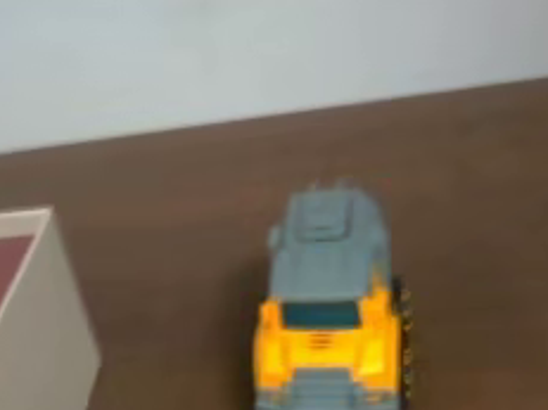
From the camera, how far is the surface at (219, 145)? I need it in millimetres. 591 mm
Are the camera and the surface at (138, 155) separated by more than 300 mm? yes
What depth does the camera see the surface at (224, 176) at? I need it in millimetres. 545 mm
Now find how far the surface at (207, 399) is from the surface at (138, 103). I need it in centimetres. 33.8 cm
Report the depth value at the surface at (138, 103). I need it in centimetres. 63.1 cm
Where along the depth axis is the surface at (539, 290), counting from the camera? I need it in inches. 15.6 in
